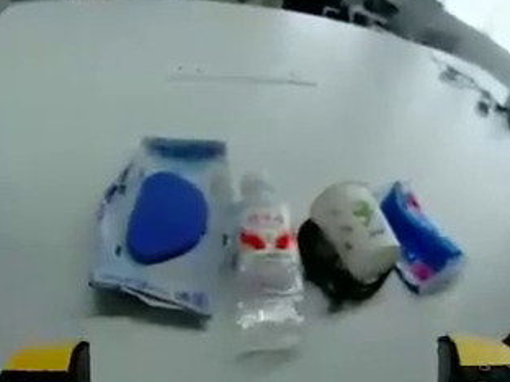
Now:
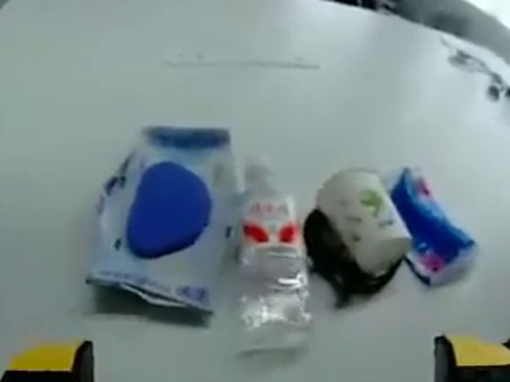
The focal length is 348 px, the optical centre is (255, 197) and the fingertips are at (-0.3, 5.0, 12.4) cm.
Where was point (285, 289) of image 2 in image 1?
[280, 293]
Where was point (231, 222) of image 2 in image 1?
[227, 231]
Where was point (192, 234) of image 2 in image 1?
[190, 241]
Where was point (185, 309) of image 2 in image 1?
[183, 312]
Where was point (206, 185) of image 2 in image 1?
[204, 194]
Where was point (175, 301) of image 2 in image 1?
[174, 303]
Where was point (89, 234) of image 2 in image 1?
[89, 239]
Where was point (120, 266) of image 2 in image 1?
[120, 271]
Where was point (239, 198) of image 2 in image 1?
[235, 208]
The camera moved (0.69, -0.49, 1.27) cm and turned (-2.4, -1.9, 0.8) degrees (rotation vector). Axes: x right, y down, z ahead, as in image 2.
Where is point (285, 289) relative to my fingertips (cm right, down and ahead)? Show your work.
Same point in image 1: (280, 293)
Lens distortion: too large to triangulate
Depth ≈ 25.7 cm
Right of the camera ≈ 2.3 cm
Down from the camera ≈ 7.0 cm
From the fingertips = (right, down, depth) − fingertips = (2.3, 7.0, 25.7) − (-0.3, 5.0, 12.4) = (2.6, 2.0, 13.3) cm
Would closing now pinch that exact spot? no
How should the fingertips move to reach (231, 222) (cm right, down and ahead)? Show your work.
Same point in image 1: (227, 231)
Lens distortion: small
Corrected for the turn = (227, 231) rotated by (2.4, 1.9, -0.8) degrees = (239, 217)
Disparity in x = 239 − 231 = 8 px, too small to triangulate
Depth ≈ 32.5 cm
Right of the camera = (x − centre x) × depth / focal length = (231 − 255) × 32.5 / 348 = -2.2 cm
Down from the camera = (y − centre y) × depth / focal length = (222 − 197) × 32.5 / 348 = 2.3 cm
From the fingertips = (right, down, depth) − fingertips = (-2.2, 2.3, 32.5) − (-0.3, 5.0, 12.4) = (-1.9, -2.7, 20.1) cm
Would closing now pinch that exact spot? no
